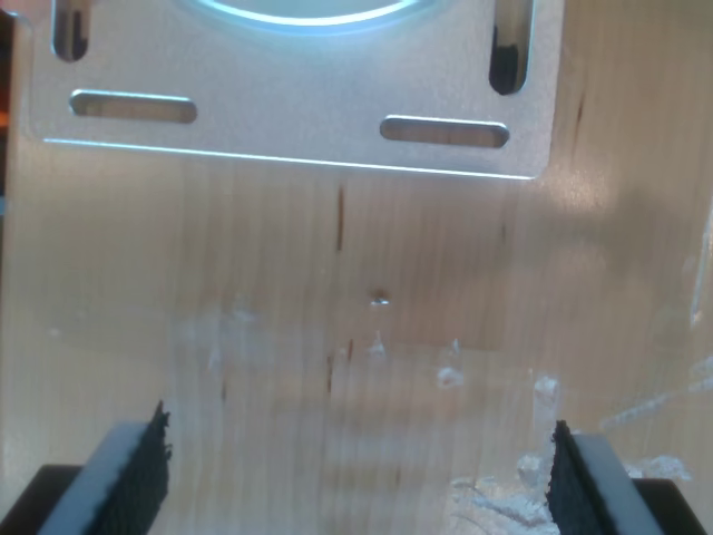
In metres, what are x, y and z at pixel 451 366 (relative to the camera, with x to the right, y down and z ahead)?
(0.022, 0.026, 0.174)

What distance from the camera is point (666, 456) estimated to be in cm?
17.5

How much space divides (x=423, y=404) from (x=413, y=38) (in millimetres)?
91

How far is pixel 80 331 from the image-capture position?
0.177m

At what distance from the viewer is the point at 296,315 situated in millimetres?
174

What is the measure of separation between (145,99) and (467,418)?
11.3 centimetres

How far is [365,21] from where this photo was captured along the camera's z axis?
0.526 ft

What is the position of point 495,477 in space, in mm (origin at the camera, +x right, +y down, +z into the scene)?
(34, 55, 176)

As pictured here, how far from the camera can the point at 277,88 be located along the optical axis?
6.49 inches

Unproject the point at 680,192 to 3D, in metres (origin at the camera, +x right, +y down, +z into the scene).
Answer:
(0.078, -0.018, 0.168)

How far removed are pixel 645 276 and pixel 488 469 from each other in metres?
0.063

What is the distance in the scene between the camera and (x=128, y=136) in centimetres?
16.9

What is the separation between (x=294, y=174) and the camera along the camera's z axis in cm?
16.9

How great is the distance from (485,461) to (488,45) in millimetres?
104

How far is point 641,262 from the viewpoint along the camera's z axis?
0.170 metres

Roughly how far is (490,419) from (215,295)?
0.078 m

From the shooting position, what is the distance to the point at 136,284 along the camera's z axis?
0.175 m

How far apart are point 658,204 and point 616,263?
0.058 feet
